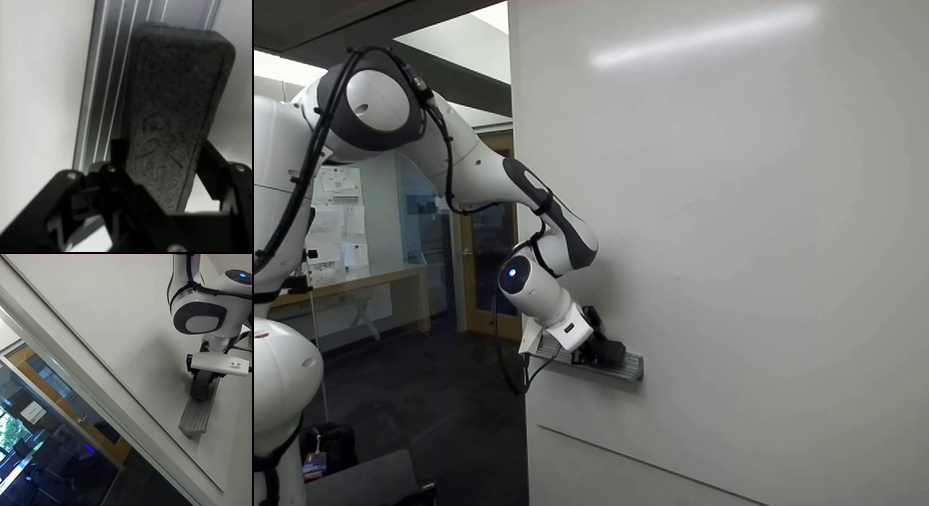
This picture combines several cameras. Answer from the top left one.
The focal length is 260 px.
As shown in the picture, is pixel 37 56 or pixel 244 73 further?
pixel 37 56

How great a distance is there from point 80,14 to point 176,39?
0.142 m

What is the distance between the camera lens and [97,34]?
0.437 ft

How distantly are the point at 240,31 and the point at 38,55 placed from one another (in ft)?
0.729

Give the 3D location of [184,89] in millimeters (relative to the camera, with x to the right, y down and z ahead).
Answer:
(31, -19, 138)

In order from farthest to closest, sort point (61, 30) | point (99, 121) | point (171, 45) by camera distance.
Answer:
point (61, 30), point (99, 121), point (171, 45)

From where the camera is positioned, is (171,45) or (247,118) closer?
(171,45)

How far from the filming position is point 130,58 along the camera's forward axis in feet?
0.453

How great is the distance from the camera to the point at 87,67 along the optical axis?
0.468 feet

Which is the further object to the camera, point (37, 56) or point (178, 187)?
point (37, 56)

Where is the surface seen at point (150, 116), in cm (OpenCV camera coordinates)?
(1.4, -0.5, 14.6)

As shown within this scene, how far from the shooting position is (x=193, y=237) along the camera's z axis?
0.283 ft

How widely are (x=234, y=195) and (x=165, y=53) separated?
0.073 meters

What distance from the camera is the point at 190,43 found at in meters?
0.129

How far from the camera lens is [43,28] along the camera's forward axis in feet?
0.917

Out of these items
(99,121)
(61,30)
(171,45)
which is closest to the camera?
(171,45)

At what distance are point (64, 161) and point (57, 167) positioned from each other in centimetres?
2.1

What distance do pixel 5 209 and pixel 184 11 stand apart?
0.493 meters

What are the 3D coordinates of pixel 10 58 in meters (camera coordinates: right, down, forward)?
(-0.160, -0.093, 0.347)

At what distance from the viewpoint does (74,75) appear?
10.34 inches

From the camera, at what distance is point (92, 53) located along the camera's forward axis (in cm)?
13.8

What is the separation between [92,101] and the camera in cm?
14.8

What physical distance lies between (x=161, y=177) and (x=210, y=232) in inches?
3.00
